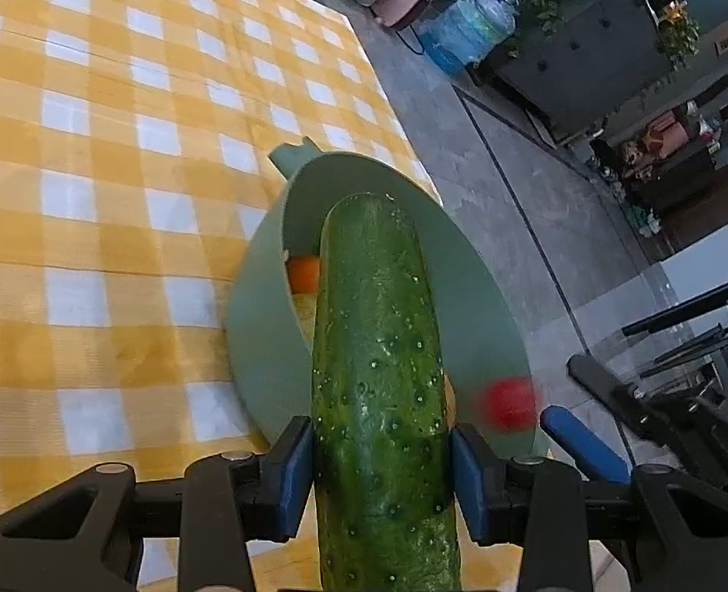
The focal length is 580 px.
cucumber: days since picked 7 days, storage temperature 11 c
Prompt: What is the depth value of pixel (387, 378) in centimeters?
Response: 13.6 cm

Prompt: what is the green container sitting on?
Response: it's on the yellow and white checked tablecloth.

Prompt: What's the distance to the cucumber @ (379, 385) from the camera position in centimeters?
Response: 13.5 cm

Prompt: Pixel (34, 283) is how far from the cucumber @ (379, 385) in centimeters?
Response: 16.6 cm

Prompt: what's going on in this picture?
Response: a gripper is holding a long green cucumber in front of a green container with a few colorful items in it, on a table with a yellow and white checked cloth.

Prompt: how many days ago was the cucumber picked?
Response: 7 days ago

